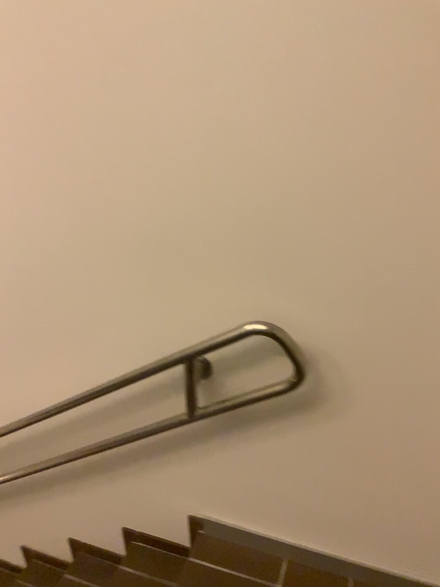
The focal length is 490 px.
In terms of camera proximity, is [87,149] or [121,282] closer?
[87,149]

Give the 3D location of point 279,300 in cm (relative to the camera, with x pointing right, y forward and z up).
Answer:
(14, 116, -3)

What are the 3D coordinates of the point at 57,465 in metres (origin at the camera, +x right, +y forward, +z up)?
(-0.60, 1.81, -0.66)

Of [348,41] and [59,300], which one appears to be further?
[59,300]

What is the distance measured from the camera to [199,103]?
100cm

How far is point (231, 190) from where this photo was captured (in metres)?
1.07

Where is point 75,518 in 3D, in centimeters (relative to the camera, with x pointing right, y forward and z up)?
(-57, 193, -91)

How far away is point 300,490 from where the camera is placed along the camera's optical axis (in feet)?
4.69

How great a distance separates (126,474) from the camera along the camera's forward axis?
1.70 meters

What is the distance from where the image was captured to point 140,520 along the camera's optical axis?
179 cm

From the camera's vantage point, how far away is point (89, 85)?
1.07 m

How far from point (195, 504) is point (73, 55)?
1.38 m

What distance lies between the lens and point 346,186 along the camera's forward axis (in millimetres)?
982

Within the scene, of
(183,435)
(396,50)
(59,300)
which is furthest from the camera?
(183,435)

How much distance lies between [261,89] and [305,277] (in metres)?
0.41

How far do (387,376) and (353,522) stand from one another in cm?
54

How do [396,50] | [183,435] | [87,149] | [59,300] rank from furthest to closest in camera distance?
[183,435], [59,300], [87,149], [396,50]

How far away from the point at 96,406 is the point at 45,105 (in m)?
0.92

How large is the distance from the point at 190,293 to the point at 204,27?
60 centimetres

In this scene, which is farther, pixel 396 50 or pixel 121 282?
pixel 121 282

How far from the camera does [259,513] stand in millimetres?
1545

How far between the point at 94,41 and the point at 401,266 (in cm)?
80

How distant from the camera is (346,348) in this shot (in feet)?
3.79
